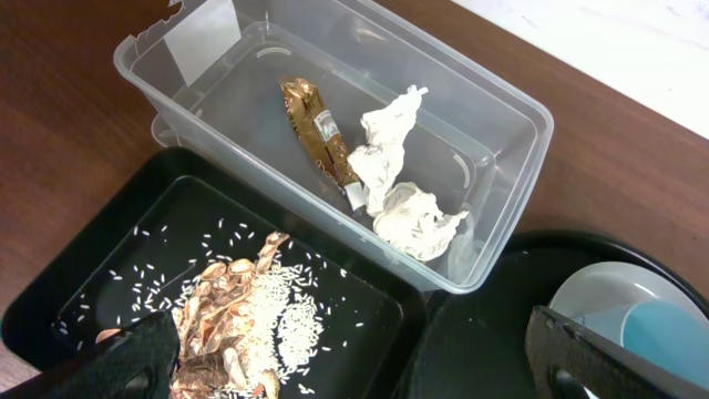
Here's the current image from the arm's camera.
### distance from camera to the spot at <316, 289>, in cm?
Roughly 32.4 cm.

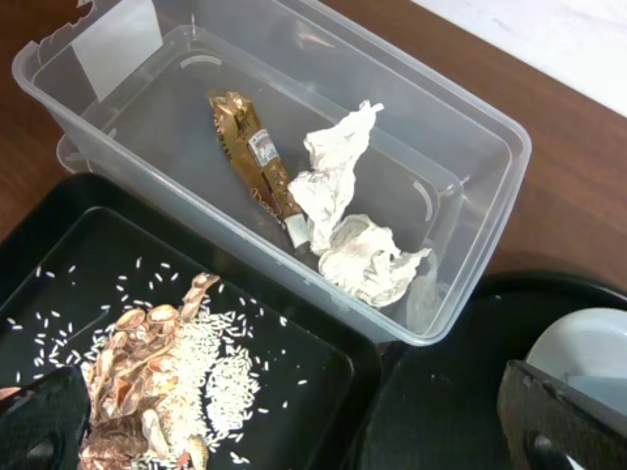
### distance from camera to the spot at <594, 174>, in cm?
Roughly 45.3 cm.

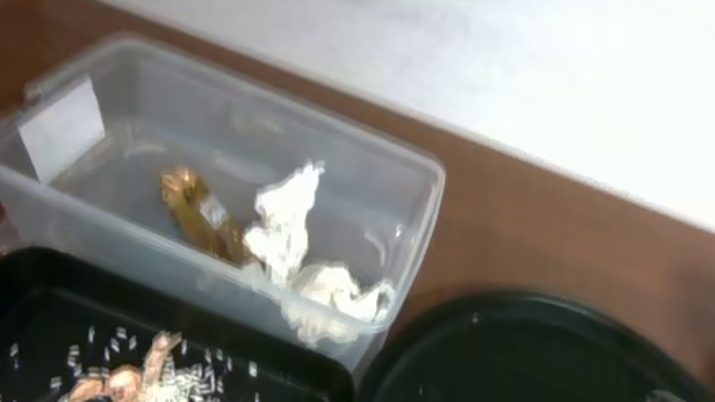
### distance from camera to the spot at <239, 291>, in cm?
Roughly 35.5 cm.

